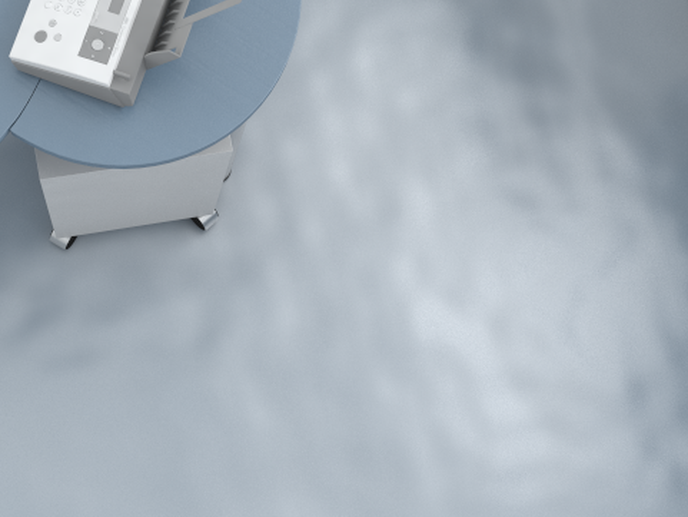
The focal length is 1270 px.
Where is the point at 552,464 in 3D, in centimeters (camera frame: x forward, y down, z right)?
(291, 47, 47)

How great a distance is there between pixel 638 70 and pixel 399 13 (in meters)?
0.59

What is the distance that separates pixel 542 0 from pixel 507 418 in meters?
1.00

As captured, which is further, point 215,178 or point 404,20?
point 404,20

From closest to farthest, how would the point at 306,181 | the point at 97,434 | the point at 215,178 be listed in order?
the point at 215,178 → the point at 97,434 → the point at 306,181

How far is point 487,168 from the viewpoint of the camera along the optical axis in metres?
3.01

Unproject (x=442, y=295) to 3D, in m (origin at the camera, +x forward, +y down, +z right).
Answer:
(2.94, 0.09, 0.22)

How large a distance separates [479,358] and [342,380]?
32cm

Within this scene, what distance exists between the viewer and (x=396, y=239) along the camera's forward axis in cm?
295

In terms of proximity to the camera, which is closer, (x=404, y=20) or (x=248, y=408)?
(x=248, y=408)

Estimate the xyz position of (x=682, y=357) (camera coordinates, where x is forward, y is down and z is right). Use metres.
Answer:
(3.01, 0.23, 0.78)

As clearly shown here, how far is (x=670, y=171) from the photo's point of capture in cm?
309

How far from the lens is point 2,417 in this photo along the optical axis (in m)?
2.72

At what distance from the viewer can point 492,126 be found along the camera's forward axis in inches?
119

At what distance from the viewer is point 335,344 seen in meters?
2.88

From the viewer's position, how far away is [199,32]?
2.16 m

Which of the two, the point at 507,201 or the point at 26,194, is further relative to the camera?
the point at 507,201

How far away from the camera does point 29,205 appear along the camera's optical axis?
2.82 metres

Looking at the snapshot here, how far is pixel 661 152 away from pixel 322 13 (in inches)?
34.1

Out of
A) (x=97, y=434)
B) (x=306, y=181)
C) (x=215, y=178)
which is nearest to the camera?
(x=215, y=178)

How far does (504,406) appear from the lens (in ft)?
9.58

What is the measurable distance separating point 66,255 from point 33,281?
9 centimetres

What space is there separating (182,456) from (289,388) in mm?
284
